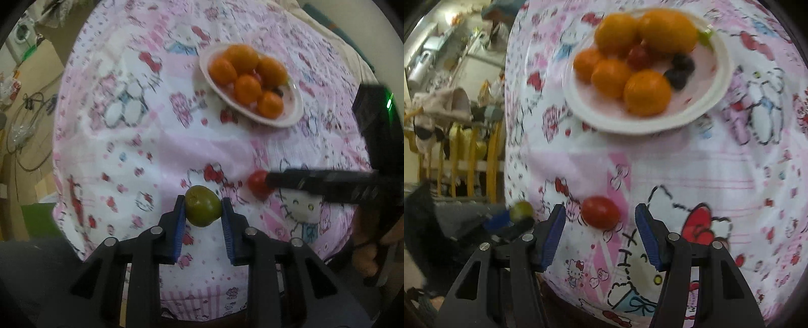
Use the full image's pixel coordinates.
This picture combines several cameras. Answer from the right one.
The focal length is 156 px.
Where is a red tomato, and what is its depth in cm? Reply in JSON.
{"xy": [600, 212], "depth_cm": 13.8}
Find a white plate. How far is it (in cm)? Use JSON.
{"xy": [714, 101], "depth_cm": 8.5}
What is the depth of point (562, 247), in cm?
16.7
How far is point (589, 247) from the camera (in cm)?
15.2
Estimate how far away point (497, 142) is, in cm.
120.4
